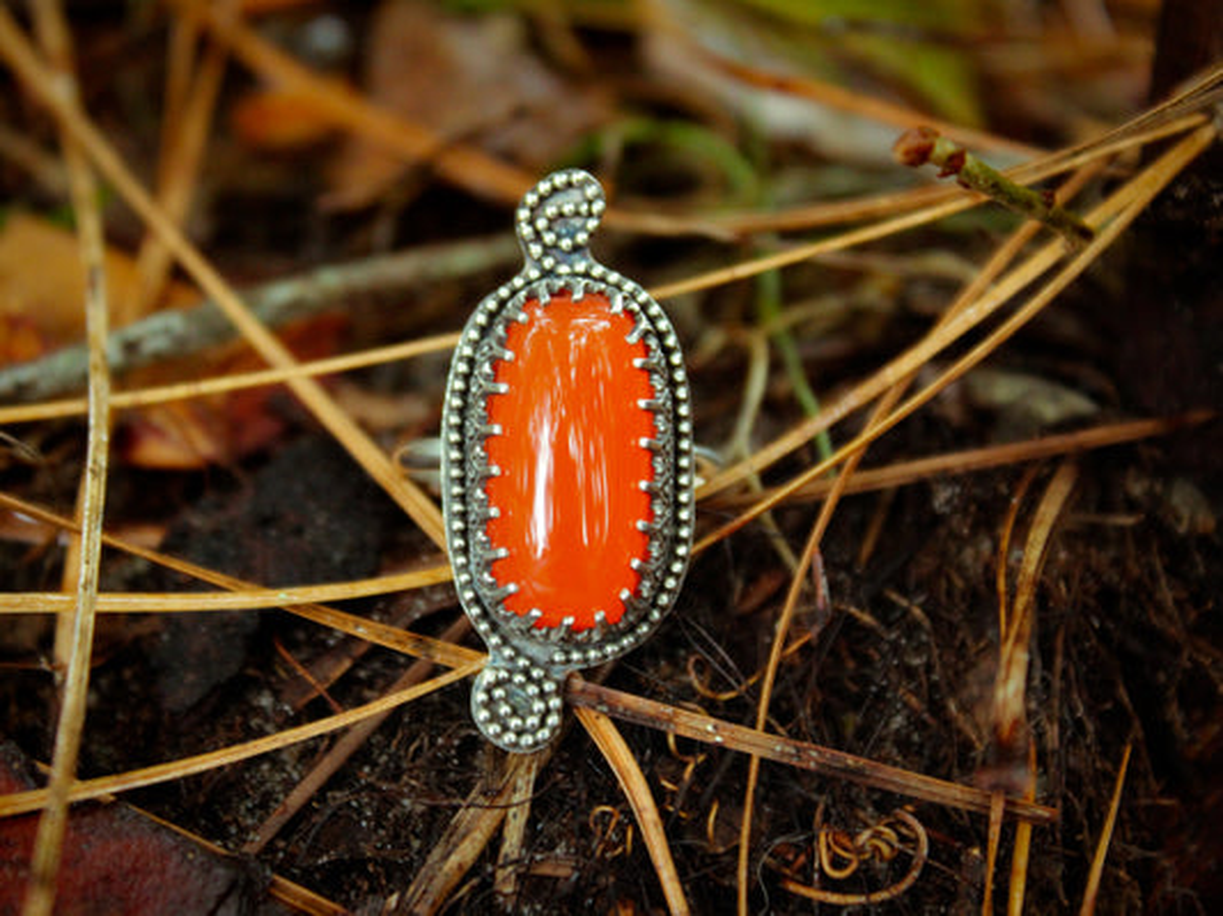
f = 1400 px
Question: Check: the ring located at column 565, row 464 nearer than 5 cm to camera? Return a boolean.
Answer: False

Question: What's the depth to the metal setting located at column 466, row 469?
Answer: Around 10.2 cm.

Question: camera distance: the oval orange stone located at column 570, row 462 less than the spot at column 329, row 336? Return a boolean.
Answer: True

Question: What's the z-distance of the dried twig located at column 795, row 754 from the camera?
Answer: Close to 9.4 cm.

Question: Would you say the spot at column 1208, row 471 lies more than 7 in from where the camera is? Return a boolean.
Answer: False

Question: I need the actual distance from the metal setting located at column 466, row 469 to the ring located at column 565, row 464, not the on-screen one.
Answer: Best guess: 0.7 cm.

